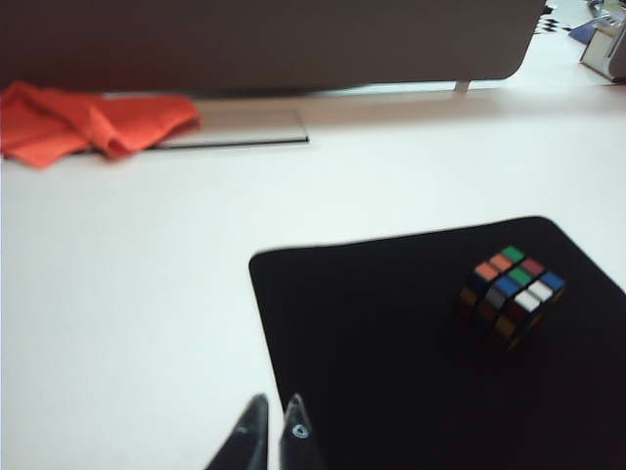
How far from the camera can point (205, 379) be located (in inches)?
13.45

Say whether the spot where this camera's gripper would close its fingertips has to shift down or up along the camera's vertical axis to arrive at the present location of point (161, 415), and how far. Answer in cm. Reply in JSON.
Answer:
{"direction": "down", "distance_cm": 9.0}

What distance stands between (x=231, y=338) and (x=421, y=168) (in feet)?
1.157

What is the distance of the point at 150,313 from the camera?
382 mm

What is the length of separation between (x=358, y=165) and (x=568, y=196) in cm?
27.5

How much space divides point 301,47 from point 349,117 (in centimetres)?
12.2

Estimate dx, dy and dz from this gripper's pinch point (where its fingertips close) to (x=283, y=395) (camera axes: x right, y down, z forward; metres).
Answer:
(-0.020, 0.082, 0.241)

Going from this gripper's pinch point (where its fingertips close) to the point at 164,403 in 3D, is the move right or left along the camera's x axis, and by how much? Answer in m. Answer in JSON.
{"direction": "left", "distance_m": 0.104}

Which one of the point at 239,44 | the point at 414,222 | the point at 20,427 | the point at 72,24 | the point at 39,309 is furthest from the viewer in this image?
the point at 239,44

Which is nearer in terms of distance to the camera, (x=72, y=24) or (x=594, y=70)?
(x=72, y=24)

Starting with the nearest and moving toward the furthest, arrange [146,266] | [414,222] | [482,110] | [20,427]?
[20,427] < [146,266] < [414,222] < [482,110]

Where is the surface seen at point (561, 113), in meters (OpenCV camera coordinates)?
(0.415, -0.213, 0.771)

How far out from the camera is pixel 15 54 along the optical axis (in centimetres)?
56.0

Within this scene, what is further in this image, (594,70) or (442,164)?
(594,70)

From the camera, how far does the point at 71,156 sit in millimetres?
542

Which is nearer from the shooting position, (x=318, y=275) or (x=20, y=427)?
(x=20, y=427)

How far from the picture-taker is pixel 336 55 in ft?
2.214

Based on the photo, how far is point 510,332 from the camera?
36.5 cm

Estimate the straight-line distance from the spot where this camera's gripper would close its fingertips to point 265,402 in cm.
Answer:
25.5

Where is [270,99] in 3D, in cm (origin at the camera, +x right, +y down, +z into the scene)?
(-8.1, -21.7, 70.6)

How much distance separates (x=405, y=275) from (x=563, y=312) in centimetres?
15.1

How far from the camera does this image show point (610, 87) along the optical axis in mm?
883

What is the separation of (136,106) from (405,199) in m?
0.386

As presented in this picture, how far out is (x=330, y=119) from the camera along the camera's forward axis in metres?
0.674

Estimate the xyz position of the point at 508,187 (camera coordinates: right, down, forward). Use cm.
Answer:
(24.3, -6.3, 58.1)

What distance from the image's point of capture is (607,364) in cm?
38.2

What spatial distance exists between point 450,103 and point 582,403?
1.774ft
